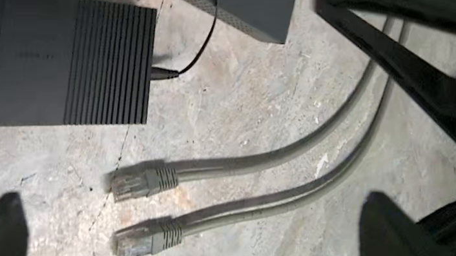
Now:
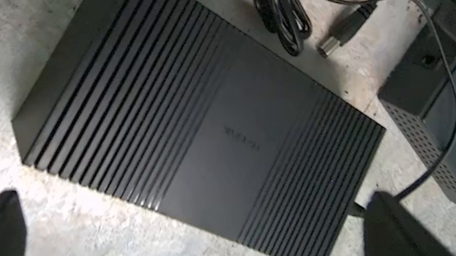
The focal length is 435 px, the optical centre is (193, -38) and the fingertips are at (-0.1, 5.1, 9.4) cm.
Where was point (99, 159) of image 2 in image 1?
out of view
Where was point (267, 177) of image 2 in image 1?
[70, 73]
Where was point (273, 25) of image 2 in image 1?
out of view
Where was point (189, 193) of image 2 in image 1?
[8, 106]
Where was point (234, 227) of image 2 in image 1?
[57, 116]
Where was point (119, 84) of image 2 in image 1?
out of view
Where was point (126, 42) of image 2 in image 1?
out of view
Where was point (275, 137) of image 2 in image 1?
[64, 45]
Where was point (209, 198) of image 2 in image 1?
[27, 104]
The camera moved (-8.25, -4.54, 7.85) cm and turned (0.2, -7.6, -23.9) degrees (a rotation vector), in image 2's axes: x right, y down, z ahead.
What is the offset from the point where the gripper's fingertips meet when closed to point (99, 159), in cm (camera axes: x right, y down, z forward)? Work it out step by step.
Match in image 1: out of view, so can't triangulate
Depth ≈ 13.7 cm
Right of the camera ≈ -2.9 cm
Down from the camera ≈ 5.8 cm
From the fingertips = (right, down, depth) − fingertips = (-2.9, 5.8, 13.7) − (-0.1, 5.1, 9.4) = (-2.8, 0.7, 4.3) cm
Between the fingers? no
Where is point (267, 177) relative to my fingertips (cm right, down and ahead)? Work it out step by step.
Match in image 1: (70, 73)
Lens distortion: small
With the camera's turn undone = (70, 73) rotated by (-0.2, 7.6, 23.9) degrees = (96, 25)
Disparity in x = 96 − 267 = -171 px
Pixels from centre = 96 − 193 = -97 px
Depth = (focal length × move right − pixels from centre × move ahead) ÷ disparity = (435 × (-8.25) − (-97) × 7.85) ÷ (-171) = (-3588.75 − (-761.45)) ÷ (-171) = -2827.3 ÷ (-171) = 16.5 cm
Right of the camera ≈ 2.8 cm
Down from the camera ≈ 7.6 cm
From the fingertips = (right, down, depth) − fingertips = (2.8, 7.6, 16.5) − (-0.1, 5.1, 9.4) = (2.9, 2.5, 7.1) cm
Between the fingers? no
